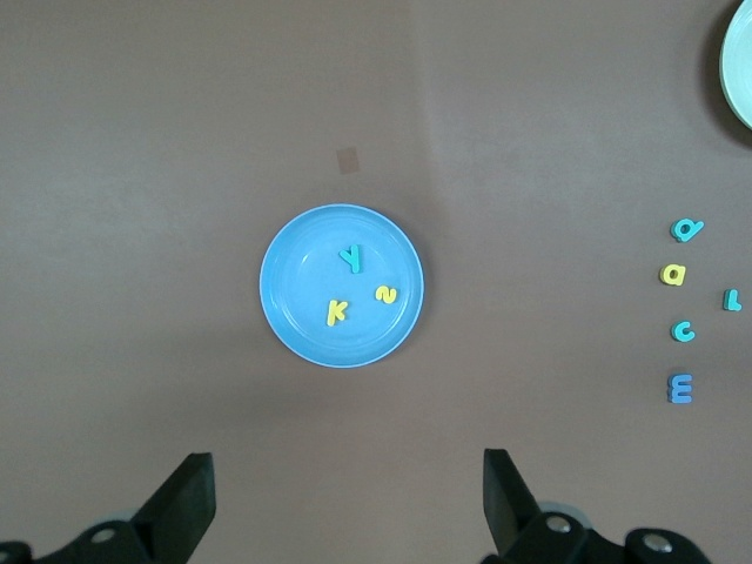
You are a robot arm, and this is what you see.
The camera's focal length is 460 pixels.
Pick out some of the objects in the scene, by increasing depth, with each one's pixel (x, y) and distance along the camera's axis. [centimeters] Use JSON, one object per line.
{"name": "blue letter", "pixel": [683, 230], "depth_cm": 54.6}
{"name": "blue letter", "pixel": [731, 303], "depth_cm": 55.1}
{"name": "yellow letter", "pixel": [672, 274], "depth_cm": 55.3}
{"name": "blue letter", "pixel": [680, 331], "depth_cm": 55.5}
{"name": "yellow letter", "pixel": [388, 295], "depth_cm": 56.1}
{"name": "blue letter", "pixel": [679, 385], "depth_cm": 56.2}
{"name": "blue plate", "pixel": [342, 286], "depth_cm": 56.6}
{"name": "yellow letter", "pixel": [336, 309], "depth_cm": 56.6}

